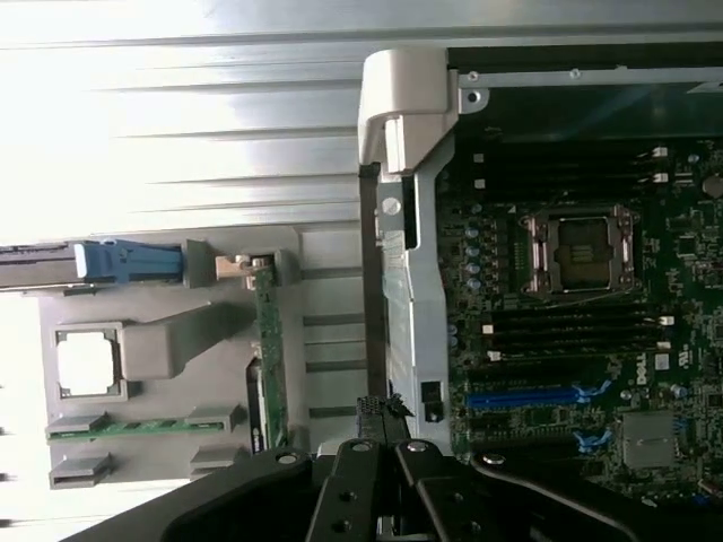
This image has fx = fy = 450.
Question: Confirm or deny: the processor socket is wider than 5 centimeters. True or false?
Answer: True

